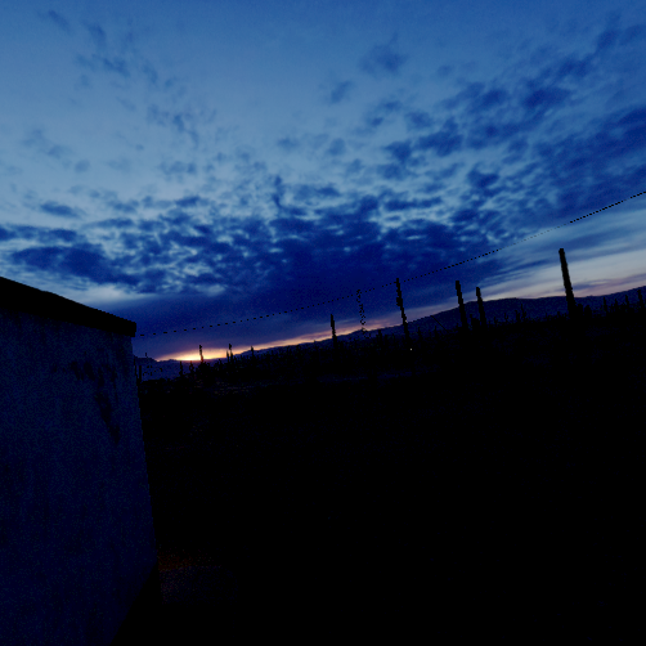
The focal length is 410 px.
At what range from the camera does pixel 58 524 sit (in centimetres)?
409

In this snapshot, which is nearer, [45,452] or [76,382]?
[45,452]

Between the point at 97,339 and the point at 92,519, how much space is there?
7.97 feet

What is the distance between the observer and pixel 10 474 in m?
3.46

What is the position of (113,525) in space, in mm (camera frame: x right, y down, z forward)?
(-2969, 2798, 5429)

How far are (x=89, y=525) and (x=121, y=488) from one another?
3.82ft

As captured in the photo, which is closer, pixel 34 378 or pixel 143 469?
pixel 34 378

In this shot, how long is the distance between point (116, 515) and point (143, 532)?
1214 mm

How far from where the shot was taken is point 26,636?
11.0ft

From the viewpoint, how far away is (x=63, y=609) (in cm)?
395

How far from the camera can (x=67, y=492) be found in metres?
4.36

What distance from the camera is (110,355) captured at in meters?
6.20

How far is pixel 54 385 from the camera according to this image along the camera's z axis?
4429 millimetres

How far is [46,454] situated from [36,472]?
0.25 m

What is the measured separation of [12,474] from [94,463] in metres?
1.73

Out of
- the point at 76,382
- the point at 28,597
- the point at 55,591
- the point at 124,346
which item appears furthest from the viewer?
the point at 124,346

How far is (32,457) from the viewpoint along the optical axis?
12.5 feet

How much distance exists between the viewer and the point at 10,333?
377 cm

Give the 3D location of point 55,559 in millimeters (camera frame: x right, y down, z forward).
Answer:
(-2769, 2396, 3949)

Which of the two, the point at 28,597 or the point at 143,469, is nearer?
the point at 28,597

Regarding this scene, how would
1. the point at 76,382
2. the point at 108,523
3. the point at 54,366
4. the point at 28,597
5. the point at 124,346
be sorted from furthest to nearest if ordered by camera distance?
the point at 124,346 → the point at 108,523 → the point at 76,382 → the point at 54,366 → the point at 28,597

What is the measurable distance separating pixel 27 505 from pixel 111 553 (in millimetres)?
2104

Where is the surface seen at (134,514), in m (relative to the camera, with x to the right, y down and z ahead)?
(-3.08, 3.03, 6.25)
